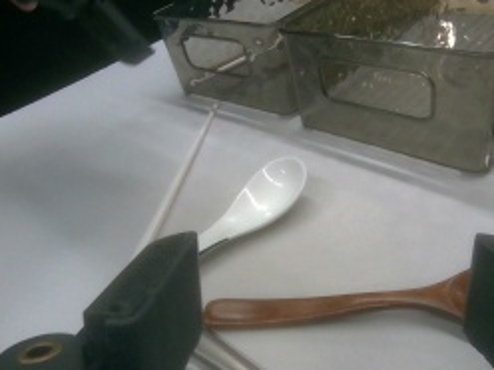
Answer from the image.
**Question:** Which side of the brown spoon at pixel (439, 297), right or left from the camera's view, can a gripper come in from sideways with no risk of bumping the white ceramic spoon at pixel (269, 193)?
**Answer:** Right.

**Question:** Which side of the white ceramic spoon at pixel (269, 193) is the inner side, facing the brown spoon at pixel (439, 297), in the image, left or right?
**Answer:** Right.

